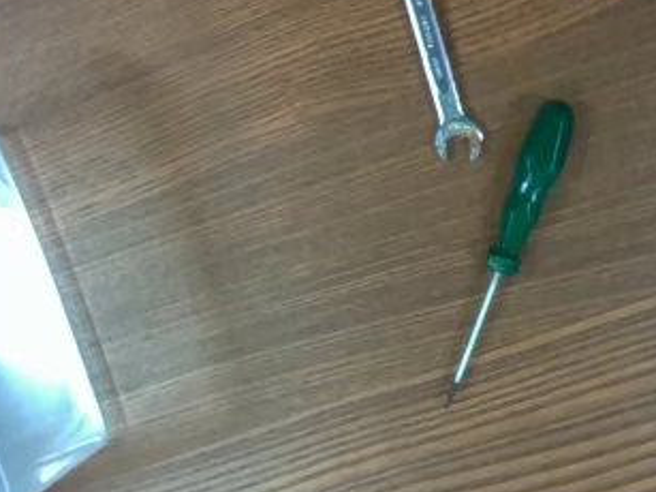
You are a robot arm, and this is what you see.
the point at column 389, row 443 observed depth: 31.0 centimeters
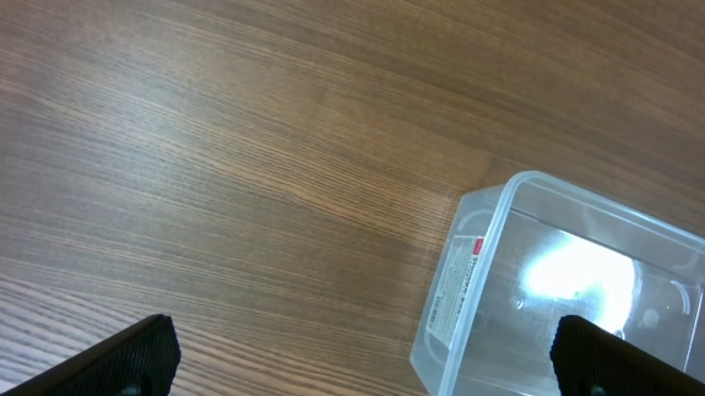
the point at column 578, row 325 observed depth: 8.4 centimeters
